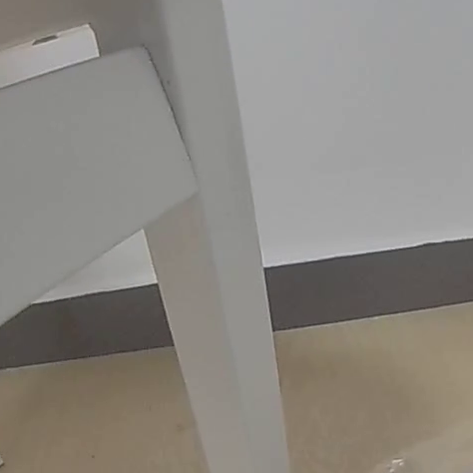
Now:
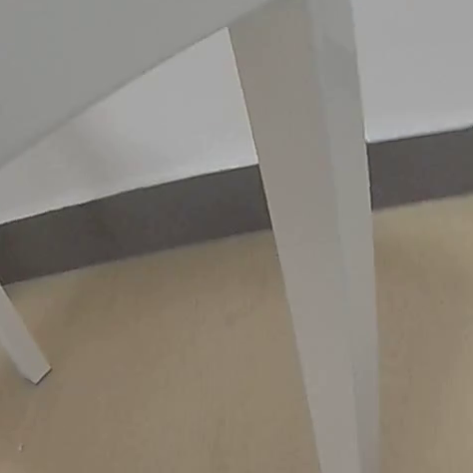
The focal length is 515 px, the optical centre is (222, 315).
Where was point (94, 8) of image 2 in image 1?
out of view
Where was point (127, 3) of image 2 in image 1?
[14, 245]
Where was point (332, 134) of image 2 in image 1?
[229, 312]
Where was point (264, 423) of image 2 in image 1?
out of view
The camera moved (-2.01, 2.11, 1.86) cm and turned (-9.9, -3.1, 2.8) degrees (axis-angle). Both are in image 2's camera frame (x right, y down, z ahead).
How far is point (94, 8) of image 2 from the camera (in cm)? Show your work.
In image 1: out of view, so can't triangulate
Estimated depth ≈ 6.8 cm
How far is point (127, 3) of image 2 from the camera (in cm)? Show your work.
In image 1: (14, 245)
Lens distortion: too large to triangulate
Estimated depth ≈ 7.2 cm
